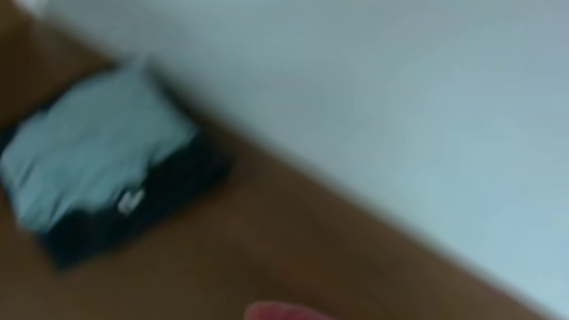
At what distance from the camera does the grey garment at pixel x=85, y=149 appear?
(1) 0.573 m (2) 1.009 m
1
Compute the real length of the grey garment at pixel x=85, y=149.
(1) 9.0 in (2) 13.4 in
1
